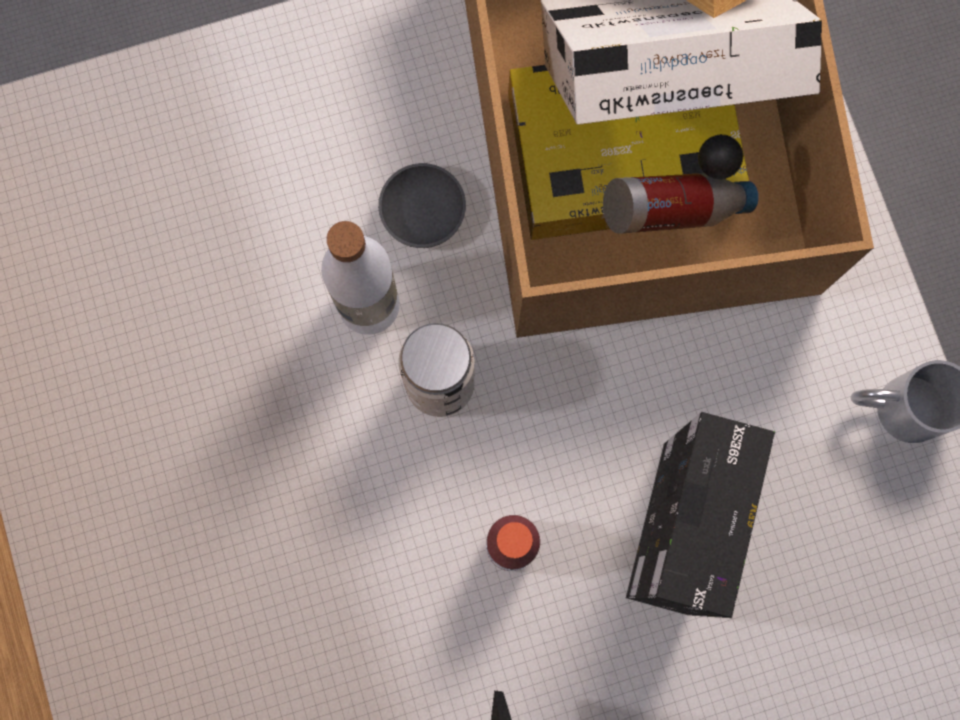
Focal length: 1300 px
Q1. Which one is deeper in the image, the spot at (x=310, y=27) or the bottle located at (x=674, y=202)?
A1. spot at (x=310, y=27)

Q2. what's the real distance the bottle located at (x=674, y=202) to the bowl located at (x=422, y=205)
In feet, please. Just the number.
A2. 0.9

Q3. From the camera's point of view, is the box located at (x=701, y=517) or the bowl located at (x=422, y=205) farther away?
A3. bowl

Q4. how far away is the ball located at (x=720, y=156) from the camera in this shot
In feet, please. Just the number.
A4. 3.7

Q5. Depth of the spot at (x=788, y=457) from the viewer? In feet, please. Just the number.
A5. 4.0

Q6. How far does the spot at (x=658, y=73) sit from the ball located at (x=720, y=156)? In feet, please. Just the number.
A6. 0.3

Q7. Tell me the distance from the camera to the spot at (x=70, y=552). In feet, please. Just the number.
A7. 4.0

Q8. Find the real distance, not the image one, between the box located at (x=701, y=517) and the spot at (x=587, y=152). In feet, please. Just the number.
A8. 1.3

